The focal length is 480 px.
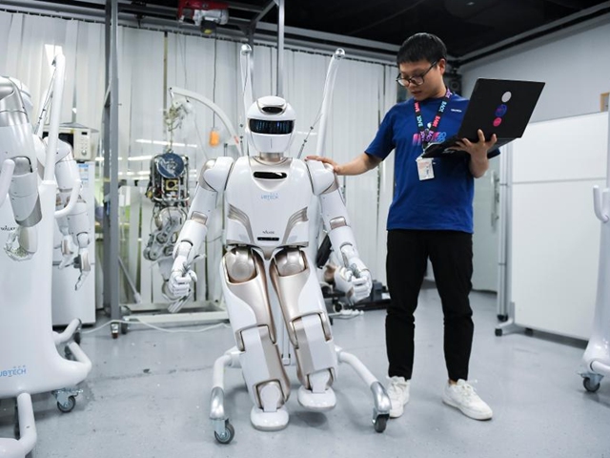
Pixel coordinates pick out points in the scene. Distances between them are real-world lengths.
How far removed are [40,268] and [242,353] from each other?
94 cm

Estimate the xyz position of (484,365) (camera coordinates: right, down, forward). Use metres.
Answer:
(1.03, 0.78, 2.79)

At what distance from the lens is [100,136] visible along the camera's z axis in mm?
4218

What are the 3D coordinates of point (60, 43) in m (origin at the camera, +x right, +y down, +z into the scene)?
(-2.09, -1.58, 4.10)

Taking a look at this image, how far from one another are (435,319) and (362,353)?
1.24 metres

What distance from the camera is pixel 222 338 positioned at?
11.1 ft

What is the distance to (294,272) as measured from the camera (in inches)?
77.8

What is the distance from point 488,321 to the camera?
13.1 feet

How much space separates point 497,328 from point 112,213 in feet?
9.62

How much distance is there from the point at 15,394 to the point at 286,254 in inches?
47.8

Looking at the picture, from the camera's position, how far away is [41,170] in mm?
2153

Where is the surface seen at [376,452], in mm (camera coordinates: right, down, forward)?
(256, 797, 1731)

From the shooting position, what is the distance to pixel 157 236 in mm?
3808

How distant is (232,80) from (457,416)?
145 inches

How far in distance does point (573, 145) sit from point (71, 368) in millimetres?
3283

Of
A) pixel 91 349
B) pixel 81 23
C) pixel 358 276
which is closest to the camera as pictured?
pixel 358 276

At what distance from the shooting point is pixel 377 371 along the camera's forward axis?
2.68 m

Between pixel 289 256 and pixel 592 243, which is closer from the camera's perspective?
pixel 289 256

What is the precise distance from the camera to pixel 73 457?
167cm

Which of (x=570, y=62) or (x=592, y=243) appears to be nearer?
(x=592, y=243)

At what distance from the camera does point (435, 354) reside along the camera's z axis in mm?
3007

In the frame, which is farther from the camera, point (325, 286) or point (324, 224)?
point (325, 286)

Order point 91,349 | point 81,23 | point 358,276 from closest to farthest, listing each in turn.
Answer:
point 358,276 < point 91,349 < point 81,23
